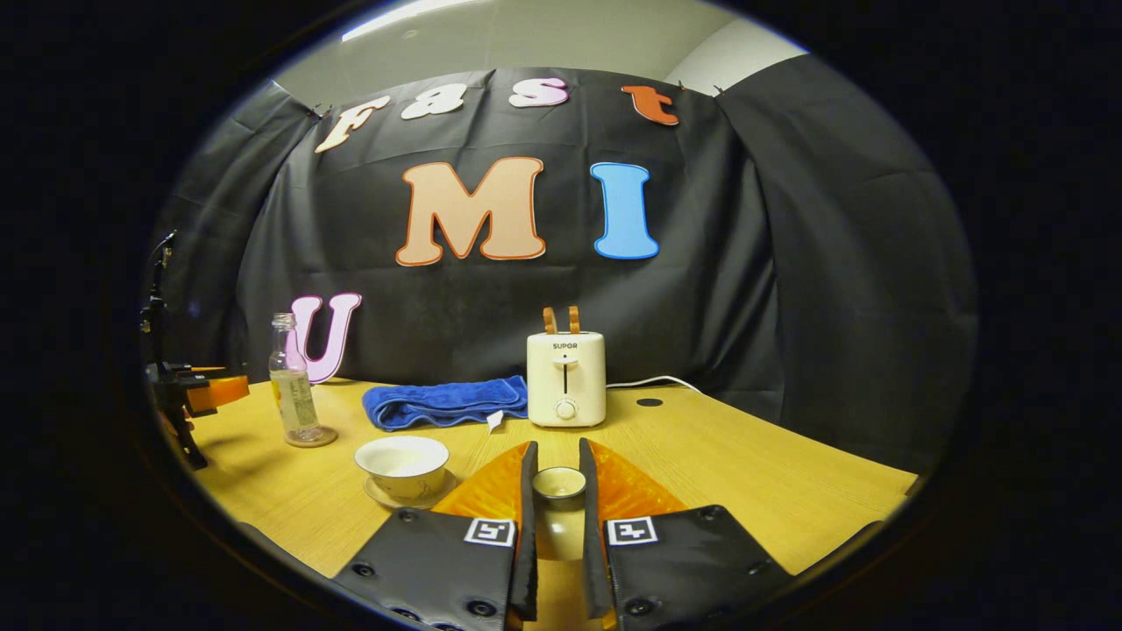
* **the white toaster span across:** 141 mm
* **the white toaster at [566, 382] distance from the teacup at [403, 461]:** 309 mm
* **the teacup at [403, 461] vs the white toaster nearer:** the teacup
